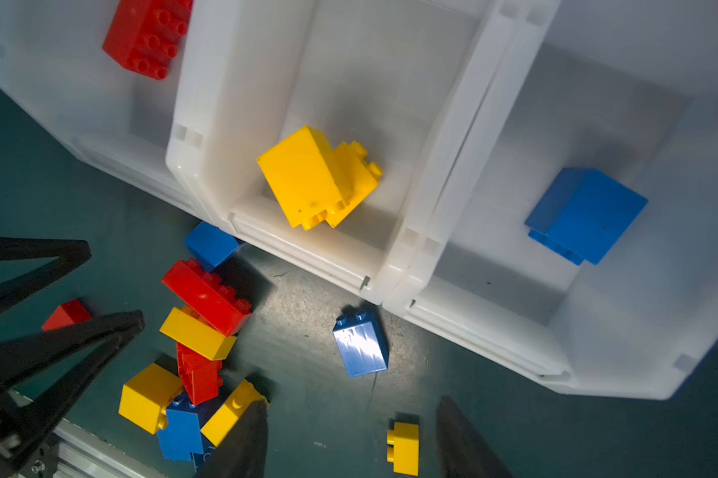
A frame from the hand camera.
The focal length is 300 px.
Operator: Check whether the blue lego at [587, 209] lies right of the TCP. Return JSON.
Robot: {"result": true}
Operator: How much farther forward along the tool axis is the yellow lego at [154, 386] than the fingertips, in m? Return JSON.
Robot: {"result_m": 0.126}
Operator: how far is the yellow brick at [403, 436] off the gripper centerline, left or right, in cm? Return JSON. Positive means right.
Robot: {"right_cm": 4.9}
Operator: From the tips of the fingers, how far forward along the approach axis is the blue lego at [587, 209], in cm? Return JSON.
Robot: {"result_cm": 8.6}
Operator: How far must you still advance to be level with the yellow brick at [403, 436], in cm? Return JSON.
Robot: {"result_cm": 8.5}
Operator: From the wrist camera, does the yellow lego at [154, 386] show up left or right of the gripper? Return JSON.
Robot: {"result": "left"}
